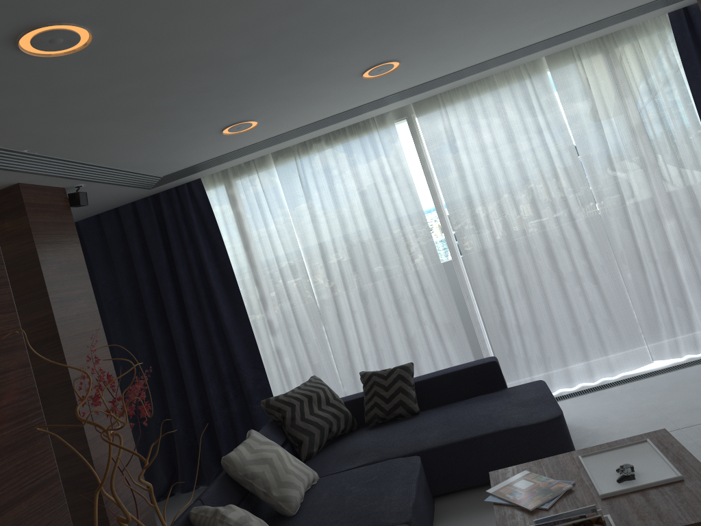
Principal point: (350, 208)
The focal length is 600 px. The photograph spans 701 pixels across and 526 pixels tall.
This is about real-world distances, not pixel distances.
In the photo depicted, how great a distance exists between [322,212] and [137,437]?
2559 mm

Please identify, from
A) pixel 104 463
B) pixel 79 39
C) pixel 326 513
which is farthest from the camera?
pixel 104 463

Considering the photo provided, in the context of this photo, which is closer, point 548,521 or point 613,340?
point 548,521

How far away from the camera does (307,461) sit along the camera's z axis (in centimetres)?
393

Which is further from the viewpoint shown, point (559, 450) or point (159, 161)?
point (159, 161)

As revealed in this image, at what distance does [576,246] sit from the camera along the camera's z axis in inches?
188

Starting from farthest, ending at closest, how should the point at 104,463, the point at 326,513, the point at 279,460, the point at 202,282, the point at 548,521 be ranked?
the point at 202,282 > the point at 104,463 > the point at 279,460 > the point at 326,513 > the point at 548,521

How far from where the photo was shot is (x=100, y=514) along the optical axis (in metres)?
3.60

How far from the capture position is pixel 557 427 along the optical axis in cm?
338

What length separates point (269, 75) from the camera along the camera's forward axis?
3283 mm

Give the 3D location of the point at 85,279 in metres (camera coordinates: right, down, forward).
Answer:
(-1.80, 0.48, 4.12)

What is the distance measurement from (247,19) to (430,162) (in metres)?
2.92

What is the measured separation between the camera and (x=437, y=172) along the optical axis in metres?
4.98

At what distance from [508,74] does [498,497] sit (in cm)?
337

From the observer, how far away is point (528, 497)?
7.89 feet

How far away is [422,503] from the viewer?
3024mm

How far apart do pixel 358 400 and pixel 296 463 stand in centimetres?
110

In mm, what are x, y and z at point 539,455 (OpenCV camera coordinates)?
(1056, 1381, 3387)

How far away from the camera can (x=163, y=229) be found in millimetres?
5404

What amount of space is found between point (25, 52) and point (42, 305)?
79.5 inches

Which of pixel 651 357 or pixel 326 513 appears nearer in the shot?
pixel 326 513

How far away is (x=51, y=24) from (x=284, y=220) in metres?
3.25

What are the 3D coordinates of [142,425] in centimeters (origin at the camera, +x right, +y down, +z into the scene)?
(-183, 190, 532)
